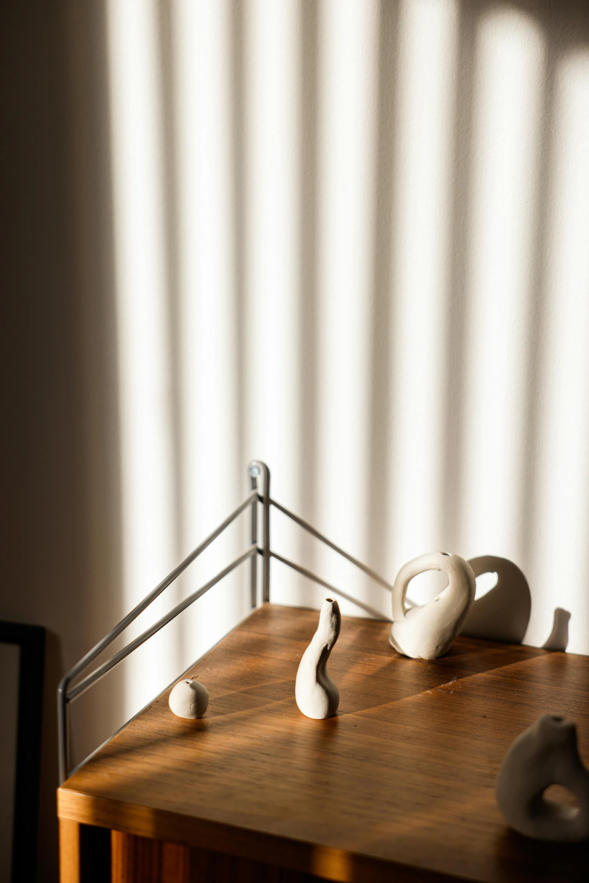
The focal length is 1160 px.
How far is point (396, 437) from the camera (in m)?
1.295
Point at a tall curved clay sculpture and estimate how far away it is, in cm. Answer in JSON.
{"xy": [315, 667], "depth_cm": 110.4}
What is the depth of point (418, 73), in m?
1.218
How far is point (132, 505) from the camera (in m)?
1.409
